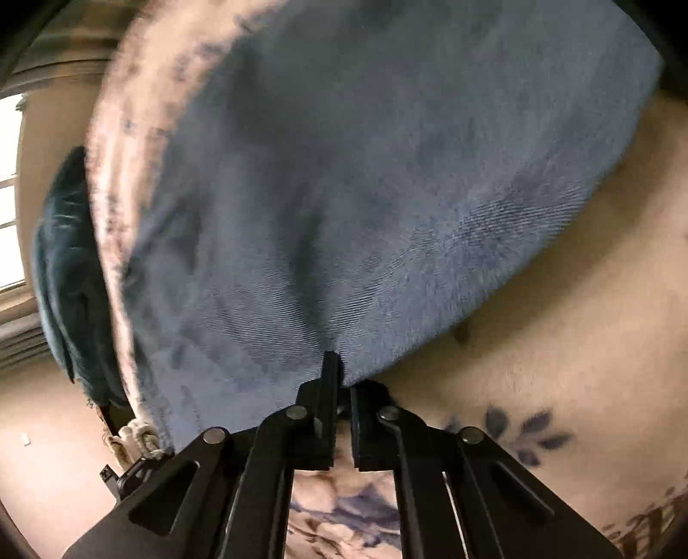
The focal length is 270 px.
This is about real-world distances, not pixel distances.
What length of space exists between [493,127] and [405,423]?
9.7 cm

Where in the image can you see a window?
(9, 194)

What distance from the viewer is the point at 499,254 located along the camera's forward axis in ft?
0.23

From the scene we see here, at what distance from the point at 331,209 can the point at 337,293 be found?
0.110ft

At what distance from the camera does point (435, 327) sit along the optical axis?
0.08 metres

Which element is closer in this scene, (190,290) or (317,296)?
(317,296)

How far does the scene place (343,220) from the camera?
0.325 feet

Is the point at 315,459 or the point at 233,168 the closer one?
the point at 315,459

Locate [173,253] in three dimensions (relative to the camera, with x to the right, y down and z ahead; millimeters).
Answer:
(-123, -29, 165)

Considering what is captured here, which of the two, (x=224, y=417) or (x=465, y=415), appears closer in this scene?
(x=465, y=415)

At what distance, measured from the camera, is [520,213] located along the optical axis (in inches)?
2.47

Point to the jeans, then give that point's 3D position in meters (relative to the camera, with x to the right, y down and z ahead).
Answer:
(365, 194), at (0.009, -0.036, 0.093)

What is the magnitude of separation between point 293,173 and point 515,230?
3.48 inches

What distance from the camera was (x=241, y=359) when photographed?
0.14 m

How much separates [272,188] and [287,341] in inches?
2.72

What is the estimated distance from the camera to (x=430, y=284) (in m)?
0.08

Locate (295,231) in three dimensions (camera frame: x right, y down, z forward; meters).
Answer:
(-0.019, -0.026, 0.108)

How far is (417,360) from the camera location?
4.14 inches

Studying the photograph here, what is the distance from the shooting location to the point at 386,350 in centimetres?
9.0
